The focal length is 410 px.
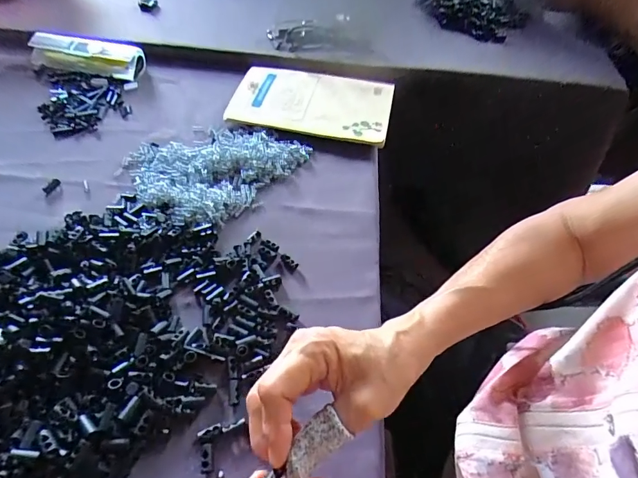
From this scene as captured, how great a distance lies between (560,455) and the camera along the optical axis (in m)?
0.271

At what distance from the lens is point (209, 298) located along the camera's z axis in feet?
1.214

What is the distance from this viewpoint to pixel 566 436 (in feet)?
0.899

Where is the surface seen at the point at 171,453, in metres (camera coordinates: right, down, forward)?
(-0.107, 0.156, 0.299)

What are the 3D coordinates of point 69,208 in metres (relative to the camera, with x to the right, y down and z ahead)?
(-0.271, -0.034, 0.440)

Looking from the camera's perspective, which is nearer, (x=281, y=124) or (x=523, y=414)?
(x=523, y=414)

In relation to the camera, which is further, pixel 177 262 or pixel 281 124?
pixel 281 124

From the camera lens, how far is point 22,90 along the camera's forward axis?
0.566m

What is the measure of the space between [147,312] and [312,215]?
19.1cm

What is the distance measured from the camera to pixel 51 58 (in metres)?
0.581

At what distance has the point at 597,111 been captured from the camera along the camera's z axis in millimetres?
729

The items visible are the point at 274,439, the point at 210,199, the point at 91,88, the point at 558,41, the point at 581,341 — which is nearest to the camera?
the point at 274,439

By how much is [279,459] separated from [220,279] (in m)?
0.191

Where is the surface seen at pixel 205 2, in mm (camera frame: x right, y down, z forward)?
(-221, -460, 782)

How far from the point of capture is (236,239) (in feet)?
1.361

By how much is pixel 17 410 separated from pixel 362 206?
0.349 meters

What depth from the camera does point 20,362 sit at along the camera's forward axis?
0.300m

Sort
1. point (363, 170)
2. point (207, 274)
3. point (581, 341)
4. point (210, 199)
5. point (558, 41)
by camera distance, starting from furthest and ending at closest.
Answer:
point (558, 41) → point (363, 170) → point (210, 199) → point (207, 274) → point (581, 341)

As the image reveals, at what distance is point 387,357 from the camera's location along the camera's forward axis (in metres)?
0.251

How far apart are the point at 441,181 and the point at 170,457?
2.145 feet

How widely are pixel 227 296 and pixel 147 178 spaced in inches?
7.20

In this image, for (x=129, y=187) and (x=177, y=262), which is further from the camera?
(x=129, y=187)

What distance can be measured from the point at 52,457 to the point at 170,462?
0.076 meters
